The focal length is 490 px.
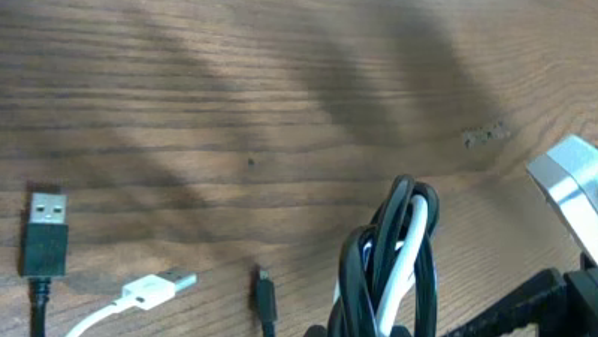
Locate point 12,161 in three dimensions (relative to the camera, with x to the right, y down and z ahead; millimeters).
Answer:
(-114, -3, 210)

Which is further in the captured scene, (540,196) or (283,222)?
(540,196)

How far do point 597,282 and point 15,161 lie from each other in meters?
0.24

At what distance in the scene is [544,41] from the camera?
551mm

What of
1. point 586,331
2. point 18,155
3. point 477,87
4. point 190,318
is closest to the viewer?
point 586,331

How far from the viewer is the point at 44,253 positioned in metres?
0.21

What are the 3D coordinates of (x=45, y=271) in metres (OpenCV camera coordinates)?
(-0.100, 0.041, 0.205)

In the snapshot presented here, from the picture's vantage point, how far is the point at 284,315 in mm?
266

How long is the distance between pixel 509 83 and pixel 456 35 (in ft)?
0.29

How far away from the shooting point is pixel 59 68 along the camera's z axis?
22.8 cm

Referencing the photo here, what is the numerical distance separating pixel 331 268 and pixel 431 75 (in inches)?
7.67

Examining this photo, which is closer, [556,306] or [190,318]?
[556,306]

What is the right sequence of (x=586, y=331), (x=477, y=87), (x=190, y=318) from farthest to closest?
(x=477, y=87)
(x=190, y=318)
(x=586, y=331)

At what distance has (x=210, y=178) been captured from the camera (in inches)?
10.19

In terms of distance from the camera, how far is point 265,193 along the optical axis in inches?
10.89

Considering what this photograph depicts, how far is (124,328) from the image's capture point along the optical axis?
0.22 m

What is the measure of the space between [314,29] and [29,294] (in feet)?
0.73

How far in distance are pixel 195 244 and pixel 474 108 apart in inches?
11.43

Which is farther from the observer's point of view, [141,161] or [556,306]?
[141,161]

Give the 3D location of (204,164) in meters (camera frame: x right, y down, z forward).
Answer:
(-0.048, -0.002, 0.258)

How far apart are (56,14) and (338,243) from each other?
188 millimetres

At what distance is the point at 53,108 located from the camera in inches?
8.77

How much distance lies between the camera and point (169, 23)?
0.27 m
